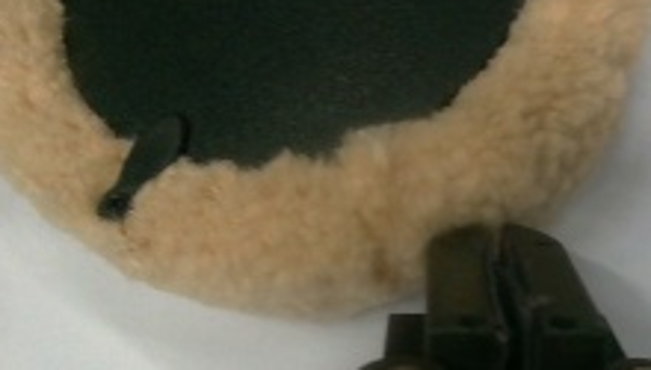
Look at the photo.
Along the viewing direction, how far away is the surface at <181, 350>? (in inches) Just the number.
5.0
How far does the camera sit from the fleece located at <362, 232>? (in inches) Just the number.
3.4
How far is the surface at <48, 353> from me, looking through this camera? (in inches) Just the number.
5.3
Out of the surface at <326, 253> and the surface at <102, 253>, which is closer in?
surface at <326, 253>
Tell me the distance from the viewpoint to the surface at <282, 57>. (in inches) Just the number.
4.0
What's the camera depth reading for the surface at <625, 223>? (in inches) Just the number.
4.5
